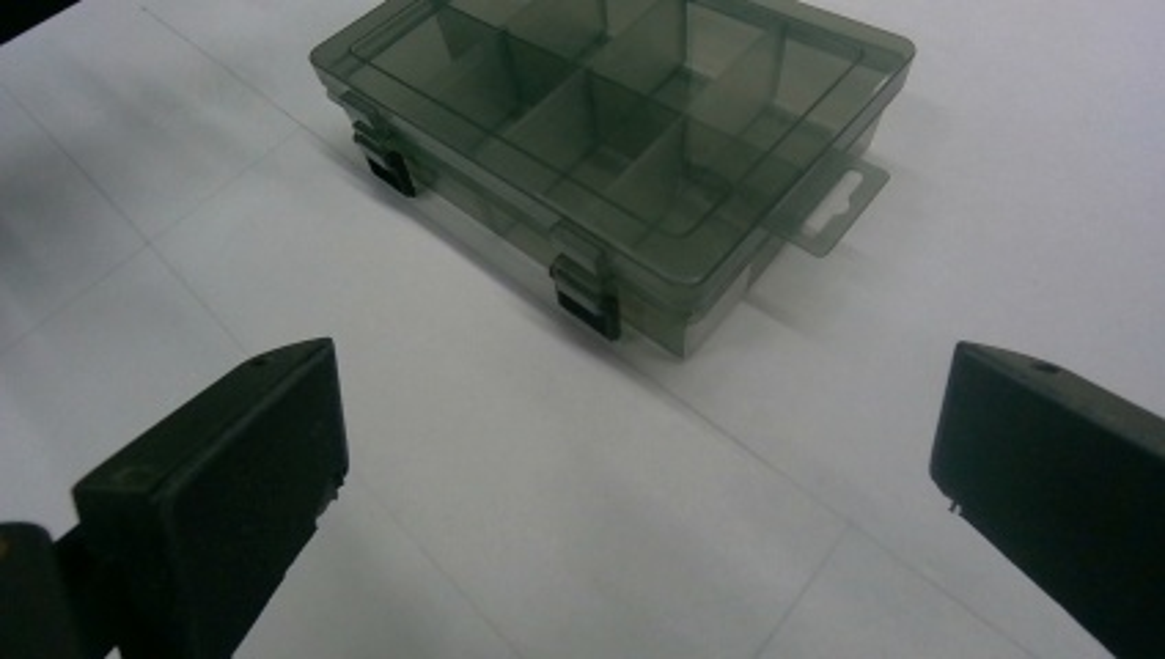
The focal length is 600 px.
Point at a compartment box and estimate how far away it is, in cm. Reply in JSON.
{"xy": [685, 122], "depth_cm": 21.2}
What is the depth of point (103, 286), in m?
0.269
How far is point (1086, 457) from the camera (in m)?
0.068
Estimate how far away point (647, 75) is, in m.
0.264
